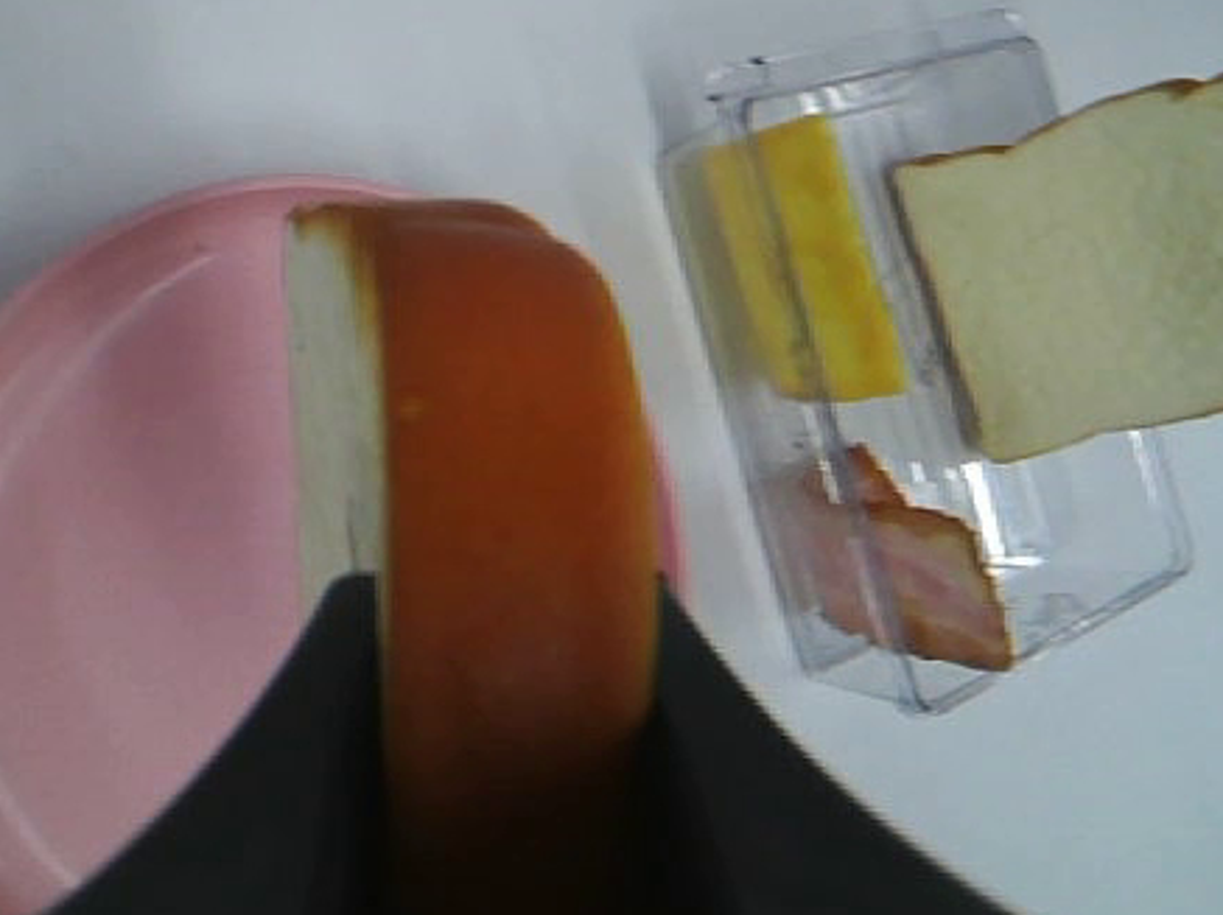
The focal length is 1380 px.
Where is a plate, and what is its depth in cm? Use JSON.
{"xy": [88, 608], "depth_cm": 33.1}
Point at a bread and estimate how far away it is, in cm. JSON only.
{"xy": [1171, 256], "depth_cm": 42.0}
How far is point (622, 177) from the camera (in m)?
0.434
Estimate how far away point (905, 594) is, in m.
0.383
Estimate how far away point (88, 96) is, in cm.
35.8
